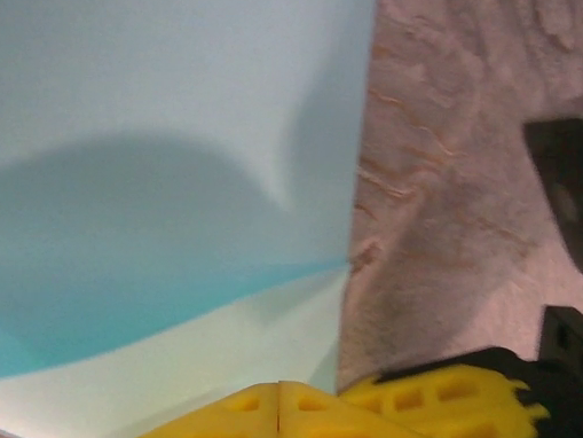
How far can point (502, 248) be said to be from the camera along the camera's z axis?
0.577 feet

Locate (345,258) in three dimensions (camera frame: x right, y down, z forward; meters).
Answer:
(0.014, 0.011, 0.121)

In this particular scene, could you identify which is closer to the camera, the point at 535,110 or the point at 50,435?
the point at 50,435

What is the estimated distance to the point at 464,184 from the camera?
15.1 cm

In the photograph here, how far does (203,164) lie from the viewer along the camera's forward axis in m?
0.089

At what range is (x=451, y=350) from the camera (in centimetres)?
16.6

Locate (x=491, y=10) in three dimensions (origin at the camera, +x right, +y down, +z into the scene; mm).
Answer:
(61, -64, 143)

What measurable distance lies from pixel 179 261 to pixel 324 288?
4.3cm

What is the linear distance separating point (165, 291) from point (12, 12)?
5.4 centimetres

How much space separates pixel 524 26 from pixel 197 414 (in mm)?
158

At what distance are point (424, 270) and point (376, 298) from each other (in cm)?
2.3

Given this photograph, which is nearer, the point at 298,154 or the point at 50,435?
the point at 50,435

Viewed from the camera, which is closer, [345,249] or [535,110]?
[345,249]

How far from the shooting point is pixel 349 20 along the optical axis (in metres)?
0.107

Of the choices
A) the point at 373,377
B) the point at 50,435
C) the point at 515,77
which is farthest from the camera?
the point at 515,77

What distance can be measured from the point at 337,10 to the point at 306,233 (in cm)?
5.1

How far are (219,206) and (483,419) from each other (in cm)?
7.4

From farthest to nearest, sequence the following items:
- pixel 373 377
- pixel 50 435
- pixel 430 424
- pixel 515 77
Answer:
pixel 515 77
pixel 373 377
pixel 430 424
pixel 50 435

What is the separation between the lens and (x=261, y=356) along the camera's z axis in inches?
4.26

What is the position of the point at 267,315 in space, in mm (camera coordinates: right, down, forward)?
(-6, 23, 107)

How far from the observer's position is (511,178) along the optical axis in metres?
0.170

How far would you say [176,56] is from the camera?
8.2 cm

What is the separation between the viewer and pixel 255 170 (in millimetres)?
98
